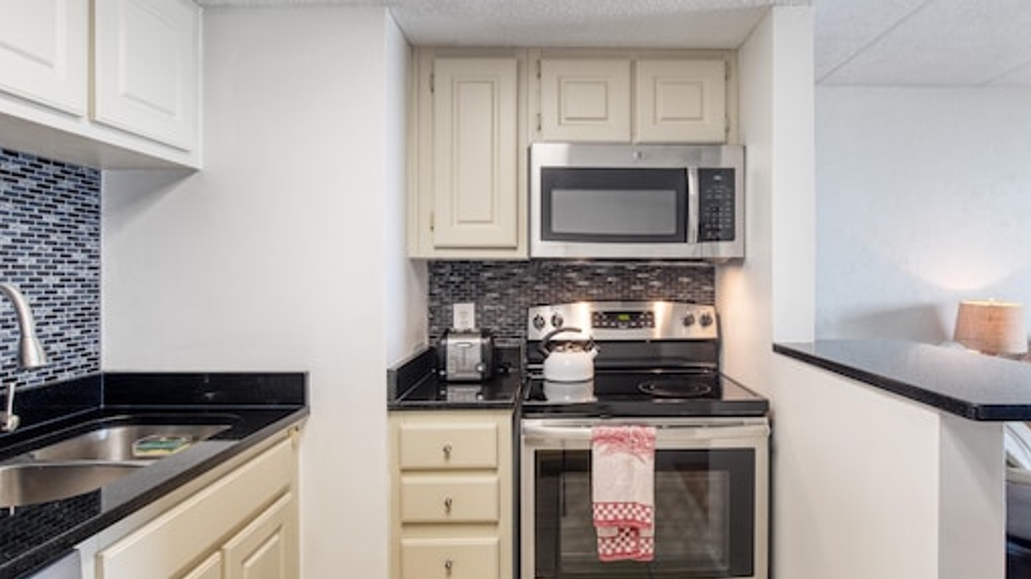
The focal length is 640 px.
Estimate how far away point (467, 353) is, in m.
2.383
